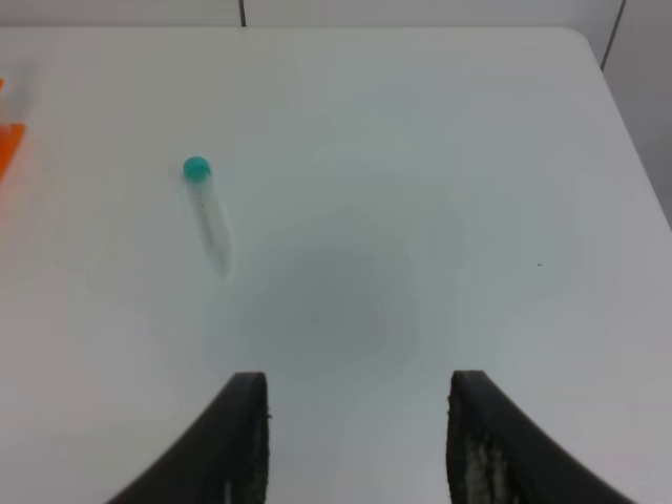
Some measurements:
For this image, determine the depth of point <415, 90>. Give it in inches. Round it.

24 in.

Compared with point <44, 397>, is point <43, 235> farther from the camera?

Yes.

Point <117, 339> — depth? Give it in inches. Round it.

17 in.

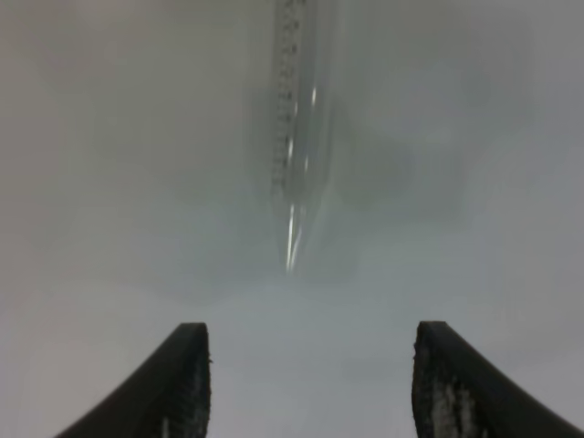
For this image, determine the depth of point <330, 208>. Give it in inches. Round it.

7 in.

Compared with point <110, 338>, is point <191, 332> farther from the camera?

No.

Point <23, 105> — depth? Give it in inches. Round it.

7 in.

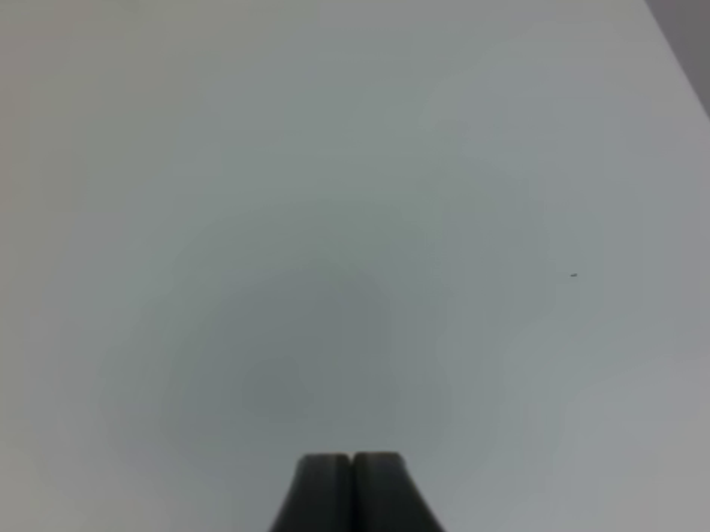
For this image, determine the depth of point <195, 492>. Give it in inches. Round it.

15 in.

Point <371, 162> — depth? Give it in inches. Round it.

21 in.

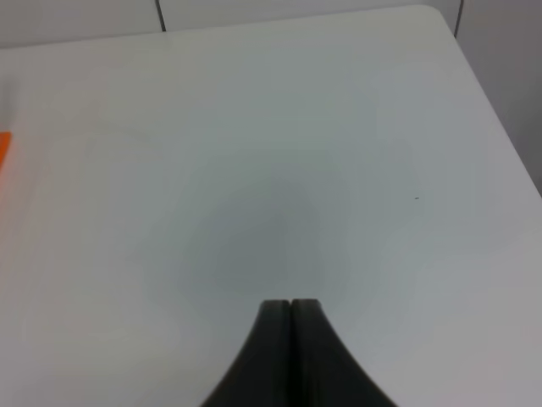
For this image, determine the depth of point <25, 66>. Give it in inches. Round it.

26 in.

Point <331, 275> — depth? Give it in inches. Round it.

16 in.

